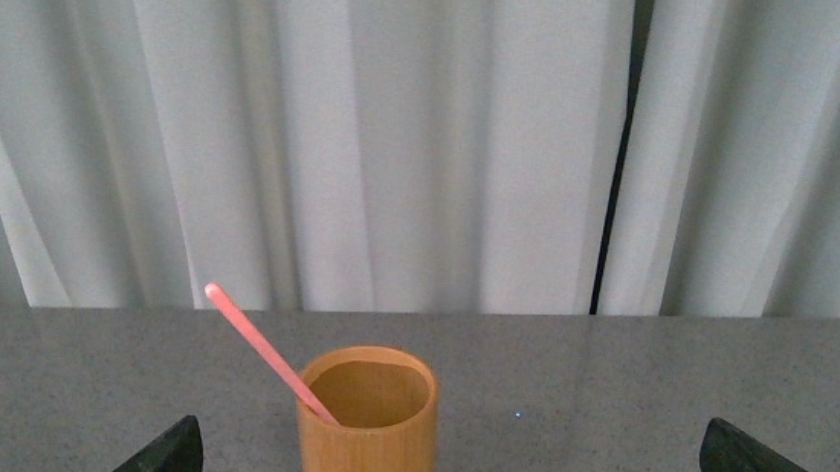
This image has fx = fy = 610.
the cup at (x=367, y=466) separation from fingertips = 22.9 centimetres.
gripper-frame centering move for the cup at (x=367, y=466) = Left: 2.1 centimetres, then down: 16.7 centimetres.
